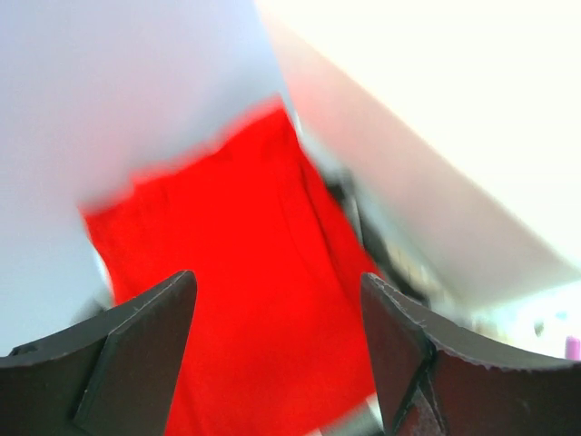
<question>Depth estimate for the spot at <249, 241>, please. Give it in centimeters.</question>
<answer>approx. 33.8 cm</answer>
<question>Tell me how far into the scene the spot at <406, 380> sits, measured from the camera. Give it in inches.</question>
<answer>approx. 3.5 in</answer>
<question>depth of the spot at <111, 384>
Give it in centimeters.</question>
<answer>approx. 7.8 cm</answer>
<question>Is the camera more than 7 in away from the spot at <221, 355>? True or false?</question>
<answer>true</answer>
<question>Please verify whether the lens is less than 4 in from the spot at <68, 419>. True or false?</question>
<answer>true</answer>
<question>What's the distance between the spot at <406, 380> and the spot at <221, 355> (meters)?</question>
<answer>approx. 0.236 m</answer>
